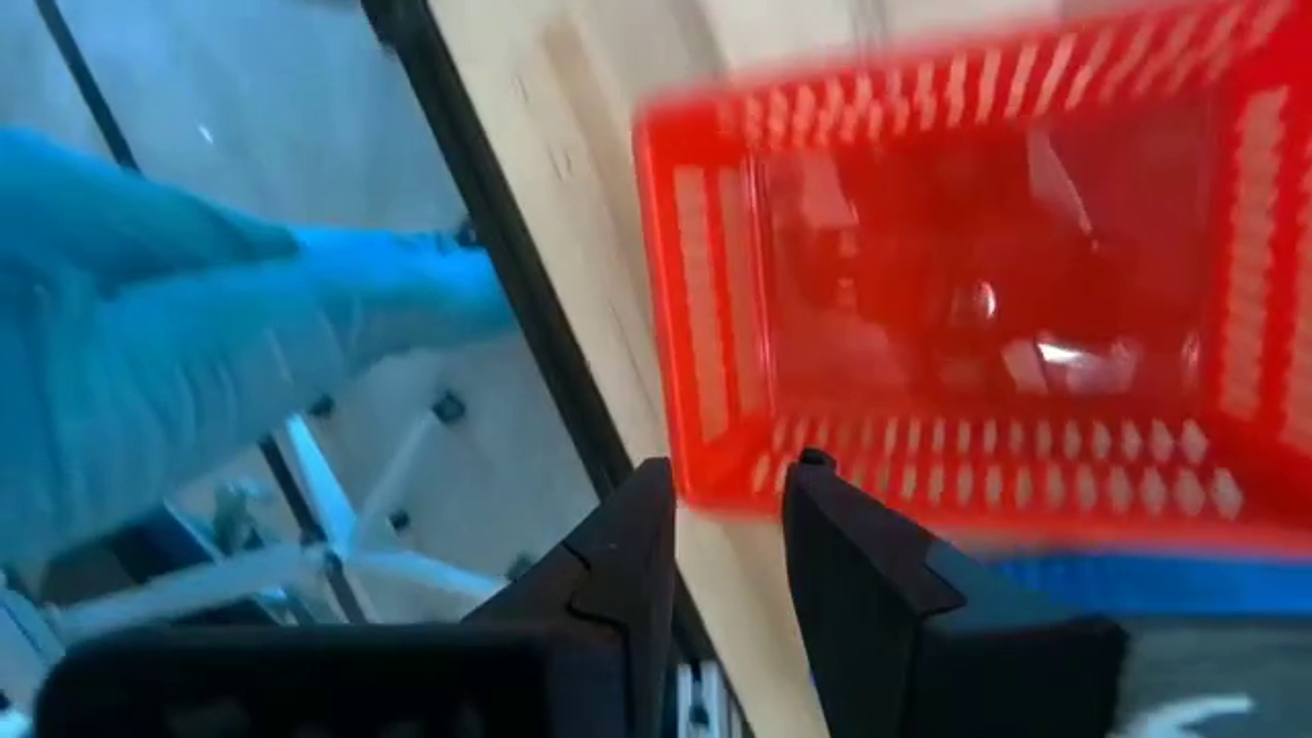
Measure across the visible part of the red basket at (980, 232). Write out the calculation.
True size ≈ 11.4 cm
Edge pixels: (973, 44), (973, 531)
Size in the image = 531 − 44 = 487 px
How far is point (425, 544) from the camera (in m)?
1.51
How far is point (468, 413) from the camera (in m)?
1.36
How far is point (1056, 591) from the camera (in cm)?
21.4
